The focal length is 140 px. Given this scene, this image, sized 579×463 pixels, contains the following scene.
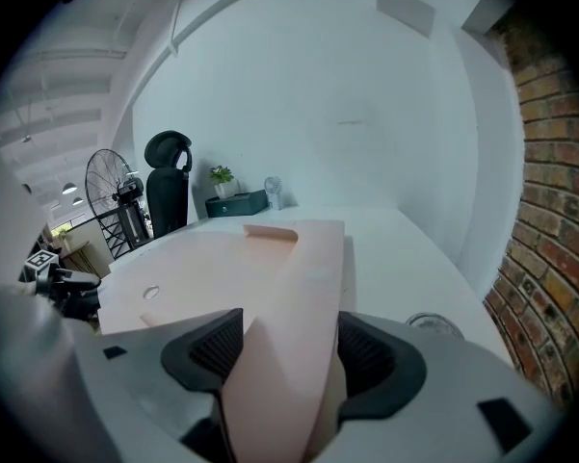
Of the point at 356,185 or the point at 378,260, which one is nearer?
the point at 378,260

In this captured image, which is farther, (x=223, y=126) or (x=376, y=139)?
(x=223, y=126)

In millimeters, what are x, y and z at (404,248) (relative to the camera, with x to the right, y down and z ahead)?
(202, 29, 216)

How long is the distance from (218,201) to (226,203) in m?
0.046

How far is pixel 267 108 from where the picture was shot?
48.9 cm

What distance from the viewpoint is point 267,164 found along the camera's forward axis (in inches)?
22.93

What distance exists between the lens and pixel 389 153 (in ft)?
1.321

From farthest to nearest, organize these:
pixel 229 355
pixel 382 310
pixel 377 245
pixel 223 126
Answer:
pixel 223 126 → pixel 377 245 → pixel 382 310 → pixel 229 355

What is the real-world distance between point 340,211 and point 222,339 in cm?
47.7

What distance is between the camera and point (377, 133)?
39.4 cm

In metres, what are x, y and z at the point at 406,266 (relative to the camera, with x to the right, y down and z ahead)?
(0.170, 0.049, 0.175)

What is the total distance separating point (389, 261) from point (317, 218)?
26.3 centimetres

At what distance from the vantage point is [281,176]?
0.581 m

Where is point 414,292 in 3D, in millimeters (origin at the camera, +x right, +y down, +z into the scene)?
(146, 70, 130)

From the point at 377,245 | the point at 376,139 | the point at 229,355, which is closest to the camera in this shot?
the point at 229,355

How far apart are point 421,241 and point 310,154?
451 mm

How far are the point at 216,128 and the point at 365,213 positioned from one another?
777 mm

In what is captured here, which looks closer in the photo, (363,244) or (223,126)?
(363,244)

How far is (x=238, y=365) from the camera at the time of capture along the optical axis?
6.7 centimetres

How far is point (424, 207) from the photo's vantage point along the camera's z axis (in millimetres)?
409

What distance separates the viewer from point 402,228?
0.295 meters

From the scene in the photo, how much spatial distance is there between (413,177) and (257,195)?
1.902ft

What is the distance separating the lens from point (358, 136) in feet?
1.382
